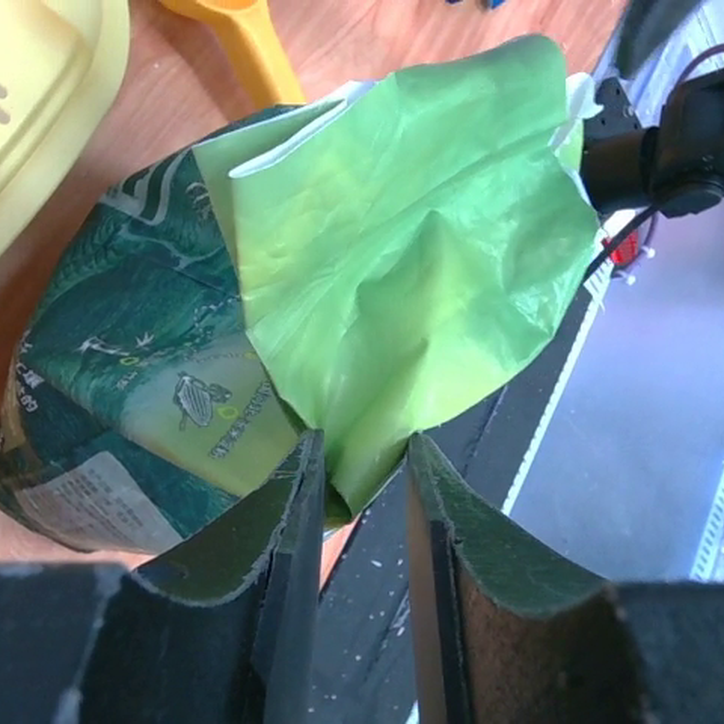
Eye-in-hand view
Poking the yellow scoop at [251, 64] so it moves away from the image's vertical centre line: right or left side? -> Right.
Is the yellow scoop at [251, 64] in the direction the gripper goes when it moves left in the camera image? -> Yes.
